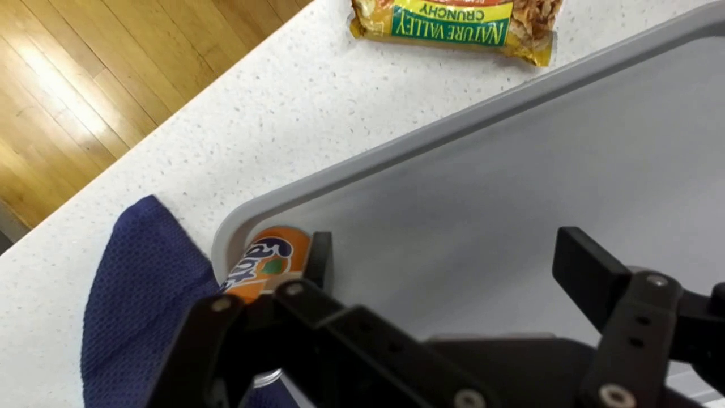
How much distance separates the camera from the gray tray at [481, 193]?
0.296 m
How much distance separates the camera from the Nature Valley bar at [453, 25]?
0.246 m
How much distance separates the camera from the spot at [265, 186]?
0.311 m
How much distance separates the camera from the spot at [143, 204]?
0.309 m
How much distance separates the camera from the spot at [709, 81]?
0.262 m
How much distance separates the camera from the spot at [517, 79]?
0.271 m
